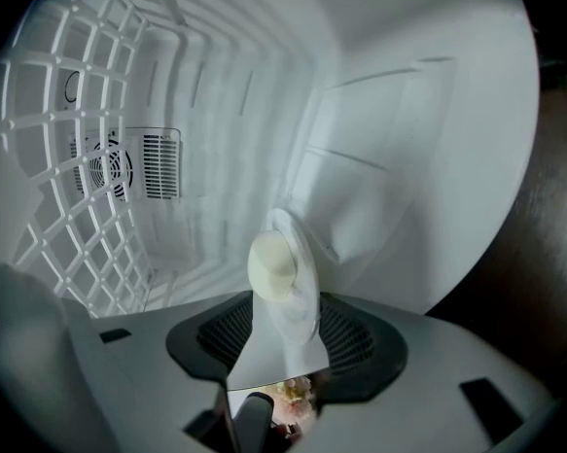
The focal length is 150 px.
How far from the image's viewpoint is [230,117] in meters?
0.147

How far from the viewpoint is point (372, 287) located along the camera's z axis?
87 millimetres

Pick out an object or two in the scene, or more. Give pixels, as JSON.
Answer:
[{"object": "fan vent", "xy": [124, 167]}, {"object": "white plate", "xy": [303, 279]}, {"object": "white wire shelf", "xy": [65, 171]}]

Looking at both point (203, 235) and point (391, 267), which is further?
point (203, 235)

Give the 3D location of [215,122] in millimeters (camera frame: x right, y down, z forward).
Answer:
(-83, -124, 146)

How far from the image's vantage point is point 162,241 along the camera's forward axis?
0.213 metres

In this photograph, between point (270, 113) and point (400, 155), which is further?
point (270, 113)

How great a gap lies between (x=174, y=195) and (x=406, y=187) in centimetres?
25.2

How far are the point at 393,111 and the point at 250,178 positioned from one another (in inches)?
6.94

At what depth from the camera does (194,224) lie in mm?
214

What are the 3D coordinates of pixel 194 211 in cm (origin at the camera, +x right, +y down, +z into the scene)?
(-13.5, -2.2, 20.3)

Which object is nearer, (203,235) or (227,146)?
(227,146)

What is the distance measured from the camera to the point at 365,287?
0.092 m

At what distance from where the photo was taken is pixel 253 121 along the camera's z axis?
15.5 cm

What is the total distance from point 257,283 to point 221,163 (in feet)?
0.509

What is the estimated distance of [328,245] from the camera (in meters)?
0.115

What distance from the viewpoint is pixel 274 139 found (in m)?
0.174

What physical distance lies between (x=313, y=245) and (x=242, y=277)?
0.181 m
